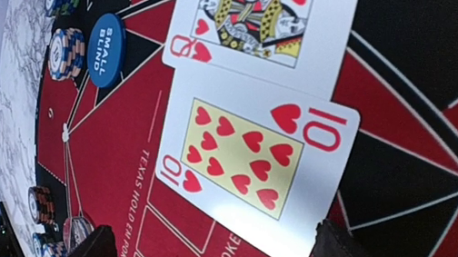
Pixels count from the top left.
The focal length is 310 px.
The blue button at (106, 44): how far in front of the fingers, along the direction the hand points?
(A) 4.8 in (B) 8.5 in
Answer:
(A) 4.8 in
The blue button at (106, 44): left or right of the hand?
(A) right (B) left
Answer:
(B) left
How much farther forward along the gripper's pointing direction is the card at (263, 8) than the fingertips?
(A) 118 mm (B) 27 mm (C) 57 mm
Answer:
(C) 57 mm
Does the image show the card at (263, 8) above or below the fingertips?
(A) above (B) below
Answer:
(A) above
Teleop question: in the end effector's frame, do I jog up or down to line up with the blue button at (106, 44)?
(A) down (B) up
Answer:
(B) up
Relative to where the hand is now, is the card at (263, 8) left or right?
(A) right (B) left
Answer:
(A) right
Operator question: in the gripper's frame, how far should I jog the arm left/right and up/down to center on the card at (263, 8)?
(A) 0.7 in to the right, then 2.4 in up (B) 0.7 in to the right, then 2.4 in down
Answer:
(A) 0.7 in to the right, then 2.4 in up
